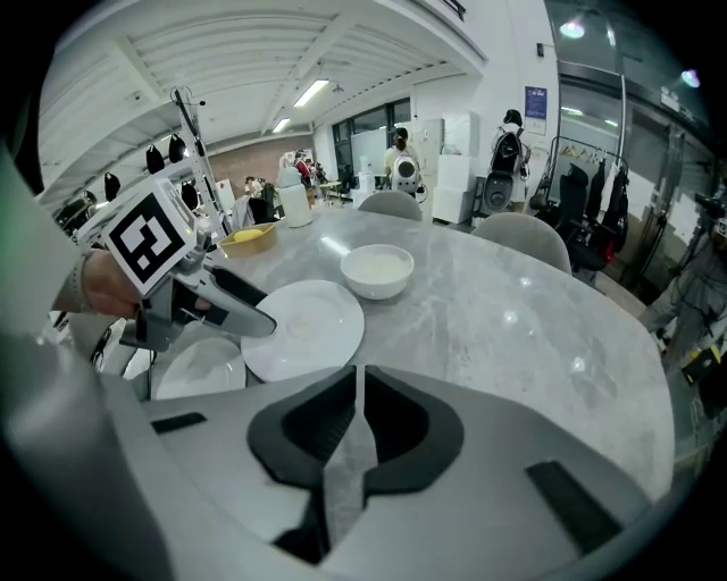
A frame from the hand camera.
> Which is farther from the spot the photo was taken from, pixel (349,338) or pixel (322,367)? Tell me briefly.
From the camera's viewpoint, the farther of pixel (349,338) and pixel (322,367) is pixel (349,338).
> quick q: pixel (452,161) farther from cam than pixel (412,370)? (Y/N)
Y
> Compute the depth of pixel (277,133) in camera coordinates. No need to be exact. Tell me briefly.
In this image, the depth of pixel (277,133) is roughly 3900 mm.
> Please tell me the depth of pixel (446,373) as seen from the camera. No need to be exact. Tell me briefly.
Pixel (446,373) lies at roughly 151 mm from the camera.
